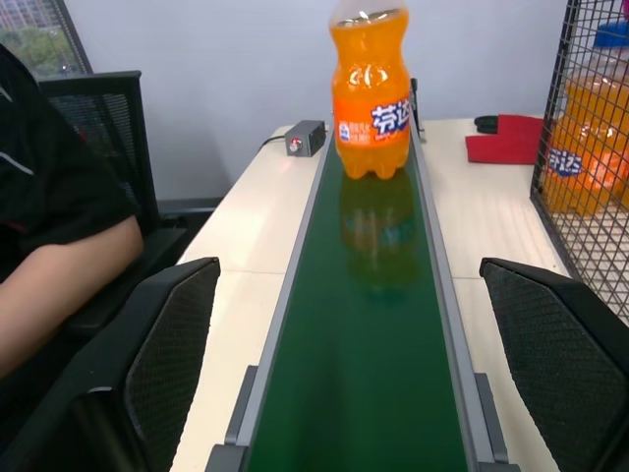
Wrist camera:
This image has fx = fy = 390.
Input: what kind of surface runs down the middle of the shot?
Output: It's a green conveyor belt with grey metal side rails.
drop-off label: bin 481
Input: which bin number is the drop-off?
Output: The drop-off is bin 481.
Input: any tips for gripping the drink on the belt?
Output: Grip gently around the middle, keep it upright.
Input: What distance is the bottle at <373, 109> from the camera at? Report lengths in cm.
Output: Roughly 29.6 centimeters from the viewpoint.
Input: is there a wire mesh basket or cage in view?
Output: Yes, there's a black wire mesh one on the right.
